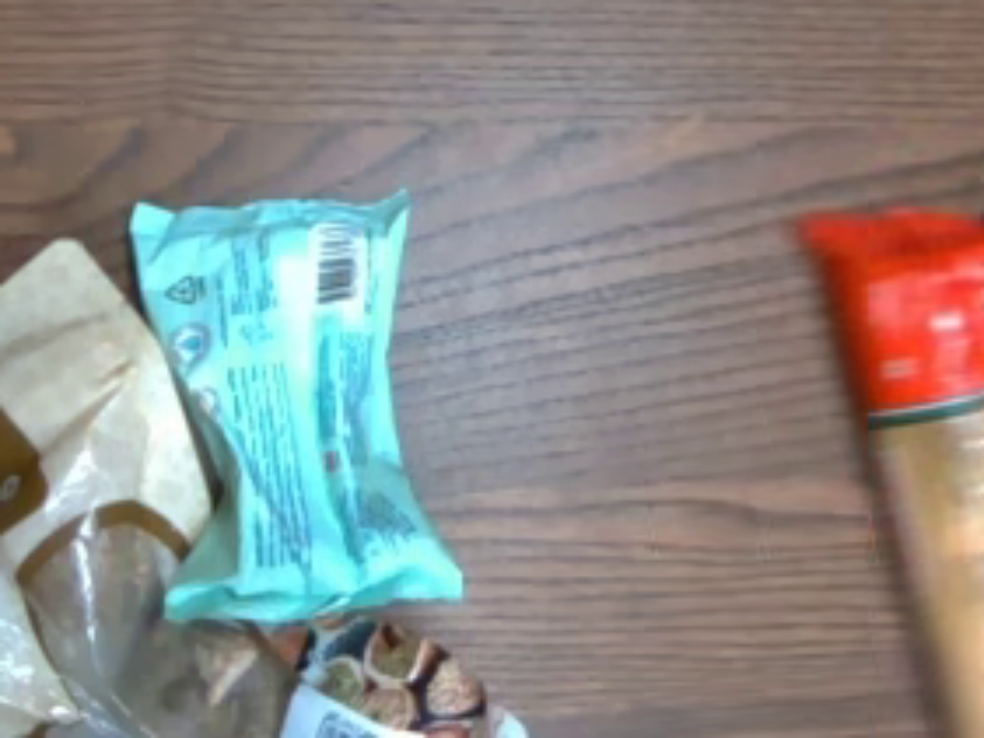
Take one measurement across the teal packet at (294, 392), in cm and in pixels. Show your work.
Real span ≈ 12.3 cm
Endpoints: (275, 205), (317, 612)
Span in the image = √((317 - 275)² + (612 - 205)²) = 409 px
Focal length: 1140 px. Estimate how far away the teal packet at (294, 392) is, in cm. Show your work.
Distance from the camera = focal length × real span / span in the image = 1140 × 12.3 / 409 = 34.3 cm
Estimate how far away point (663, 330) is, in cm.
37.9
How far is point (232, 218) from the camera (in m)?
0.35
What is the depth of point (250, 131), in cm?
36.3
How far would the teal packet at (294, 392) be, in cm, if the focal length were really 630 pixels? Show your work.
Distance from the camera = focal length × real span / span in the image = 630 × 12.3 / 409 = 18.9 cm
